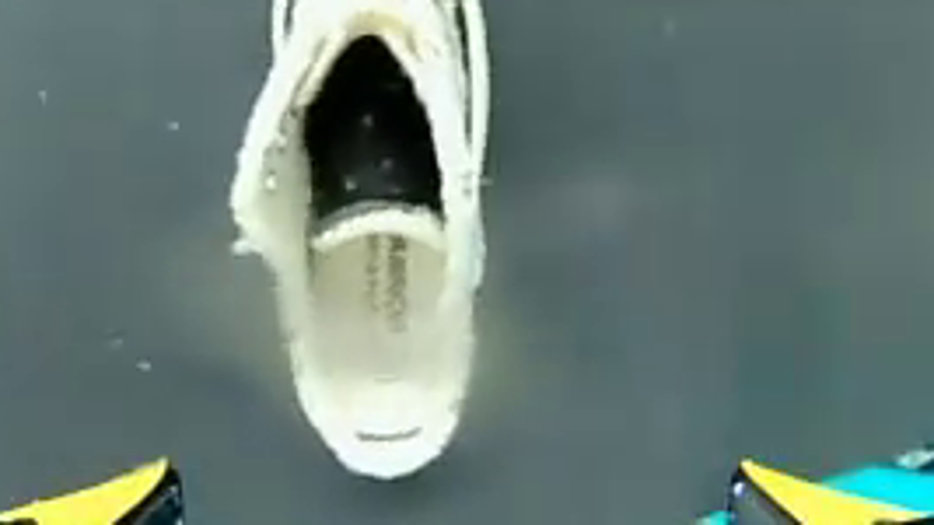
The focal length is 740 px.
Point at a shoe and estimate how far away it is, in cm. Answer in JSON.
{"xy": [369, 124], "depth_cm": 28.8}
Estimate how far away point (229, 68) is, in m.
0.350
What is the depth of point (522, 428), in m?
0.351
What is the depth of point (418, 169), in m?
0.284
